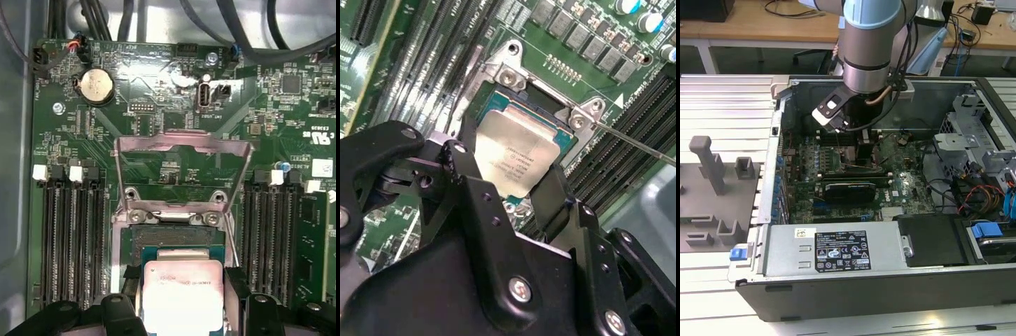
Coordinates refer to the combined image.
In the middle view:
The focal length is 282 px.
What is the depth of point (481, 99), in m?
0.16
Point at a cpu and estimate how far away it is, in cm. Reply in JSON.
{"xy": [514, 150], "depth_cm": 14.3}
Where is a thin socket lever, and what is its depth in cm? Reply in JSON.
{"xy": [651, 151], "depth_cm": 11.7}
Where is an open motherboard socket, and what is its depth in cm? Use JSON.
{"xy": [548, 91], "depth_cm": 14.8}
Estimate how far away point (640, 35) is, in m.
0.14
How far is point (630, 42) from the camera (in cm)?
14.3
